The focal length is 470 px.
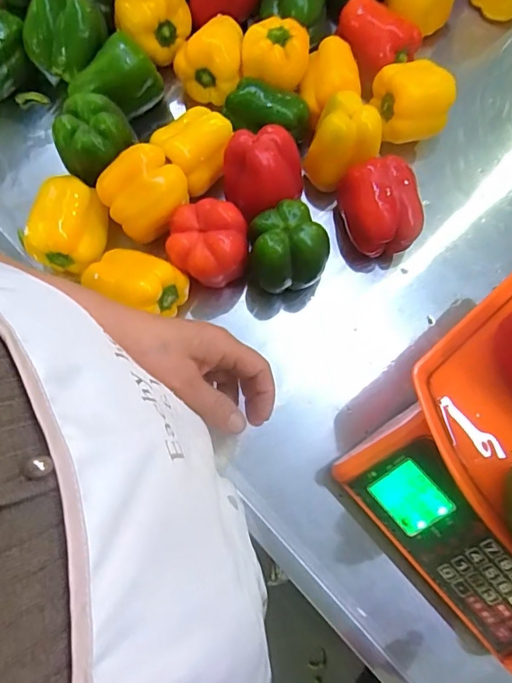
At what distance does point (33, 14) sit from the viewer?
513 mm

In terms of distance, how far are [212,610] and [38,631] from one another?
72 mm

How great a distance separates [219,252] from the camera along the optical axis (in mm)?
459

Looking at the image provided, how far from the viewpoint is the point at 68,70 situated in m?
0.552

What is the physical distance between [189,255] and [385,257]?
0.217m

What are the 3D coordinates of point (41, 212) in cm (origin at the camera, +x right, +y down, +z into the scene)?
(-21.6, -13.0, 47.3)

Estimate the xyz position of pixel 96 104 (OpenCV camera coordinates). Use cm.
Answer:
(-16.5, -24.5, 48.6)

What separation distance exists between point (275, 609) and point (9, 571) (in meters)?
1.180

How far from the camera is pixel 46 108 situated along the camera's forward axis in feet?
1.898

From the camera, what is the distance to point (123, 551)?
17.2cm

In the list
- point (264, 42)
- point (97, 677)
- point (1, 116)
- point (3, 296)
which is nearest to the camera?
point (97, 677)

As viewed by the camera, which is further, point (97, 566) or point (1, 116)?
point (1, 116)

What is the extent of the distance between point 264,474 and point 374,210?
0.292 metres

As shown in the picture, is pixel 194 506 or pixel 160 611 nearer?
pixel 160 611

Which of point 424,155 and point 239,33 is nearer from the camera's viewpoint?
point 239,33

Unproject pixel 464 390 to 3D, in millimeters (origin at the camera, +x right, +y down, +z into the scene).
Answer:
(177, 41, 400)

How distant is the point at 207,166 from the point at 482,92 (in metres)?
0.382

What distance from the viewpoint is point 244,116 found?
530mm

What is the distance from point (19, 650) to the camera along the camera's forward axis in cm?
13.6

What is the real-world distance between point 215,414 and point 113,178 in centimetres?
27.8

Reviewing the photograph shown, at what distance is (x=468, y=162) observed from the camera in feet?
1.956

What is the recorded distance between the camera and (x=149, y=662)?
0.159 meters

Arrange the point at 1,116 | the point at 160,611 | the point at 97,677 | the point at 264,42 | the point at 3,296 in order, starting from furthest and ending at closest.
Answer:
the point at 1,116
the point at 264,42
the point at 3,296
the point at 160,611
the point at 97,677
